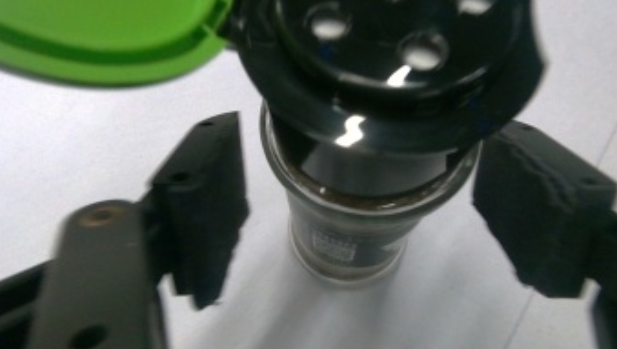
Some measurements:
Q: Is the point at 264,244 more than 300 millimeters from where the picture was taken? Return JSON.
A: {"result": false}
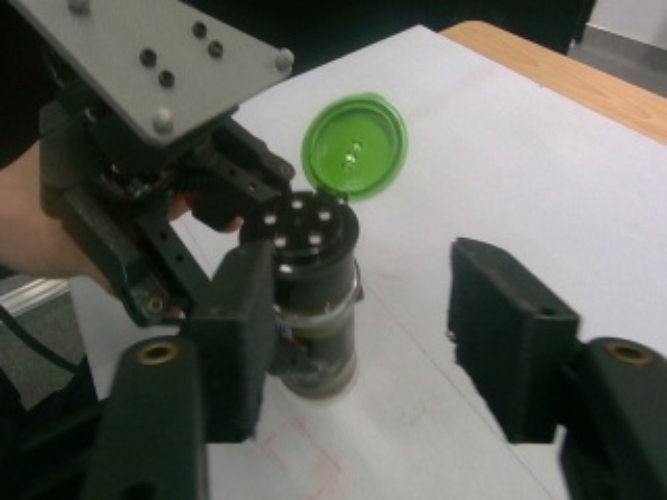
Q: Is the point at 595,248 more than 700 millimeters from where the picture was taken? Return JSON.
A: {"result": false}
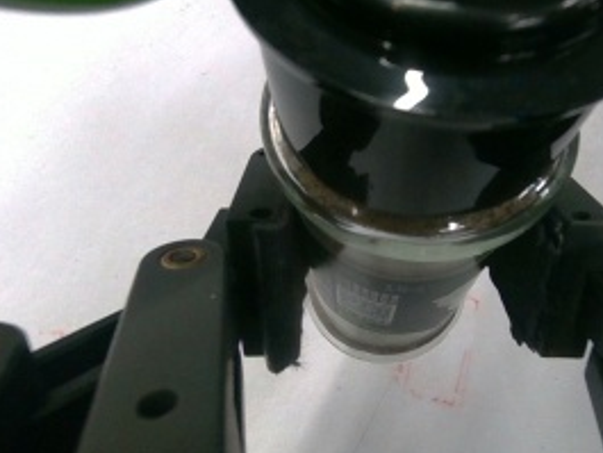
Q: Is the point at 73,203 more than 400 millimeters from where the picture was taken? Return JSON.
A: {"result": false}
